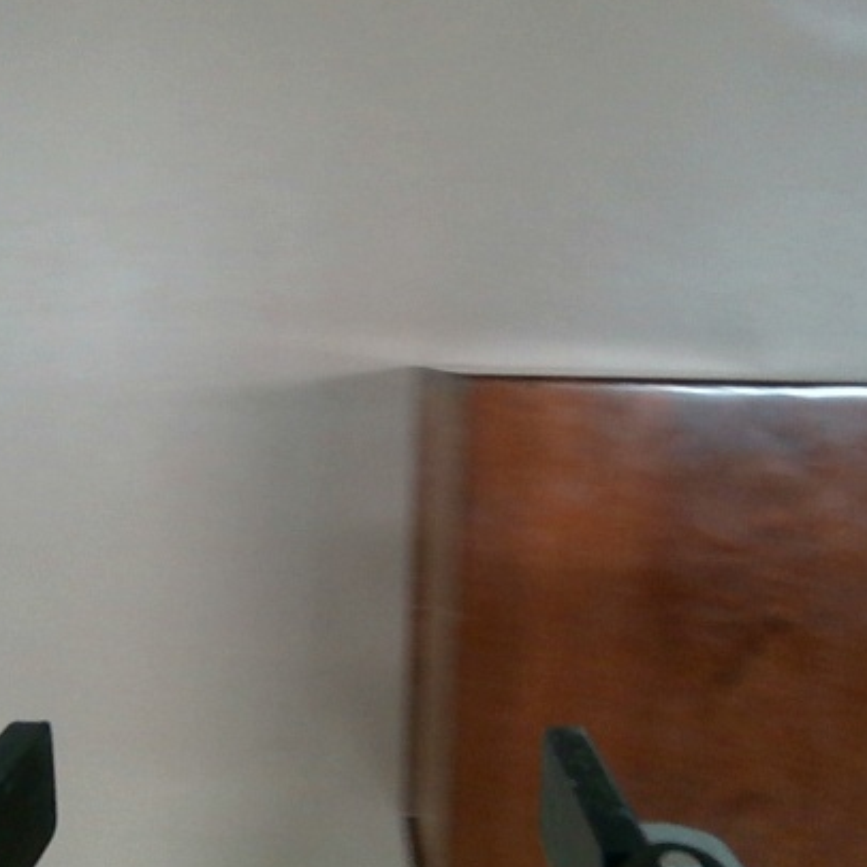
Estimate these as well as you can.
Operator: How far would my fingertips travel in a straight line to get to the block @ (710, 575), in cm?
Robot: My estimate: 29.4 centimetres.
